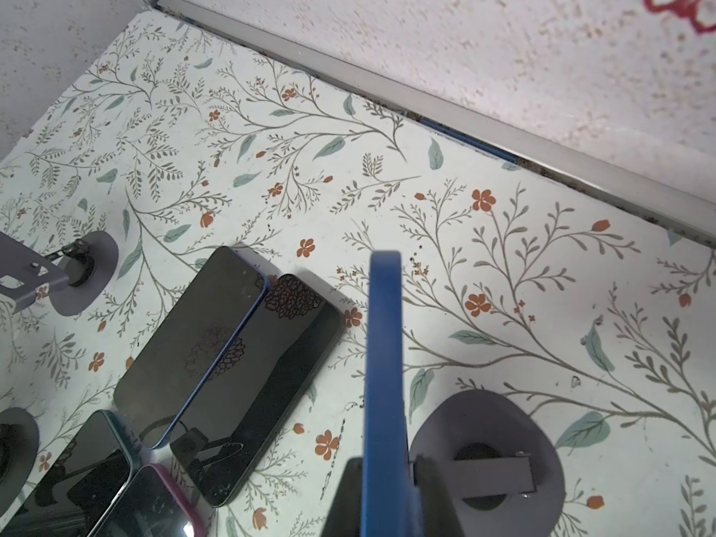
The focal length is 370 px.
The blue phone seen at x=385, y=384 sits 70 mm from the camera.
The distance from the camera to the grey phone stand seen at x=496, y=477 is 196 mm.
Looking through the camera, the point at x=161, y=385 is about 302 mm away.
